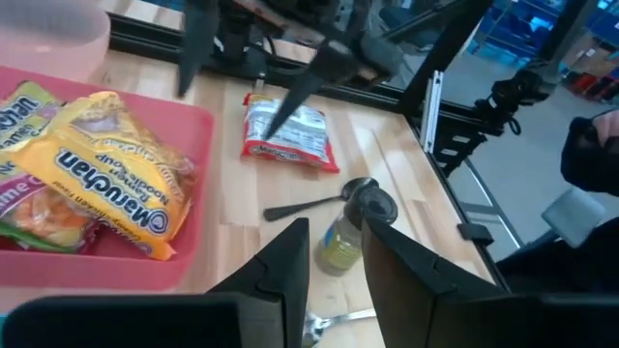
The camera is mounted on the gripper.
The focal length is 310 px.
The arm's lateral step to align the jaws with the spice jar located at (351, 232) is 3 cm right.
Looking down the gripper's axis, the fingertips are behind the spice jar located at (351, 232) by 16 cm.
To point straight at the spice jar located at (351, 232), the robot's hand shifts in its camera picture down.
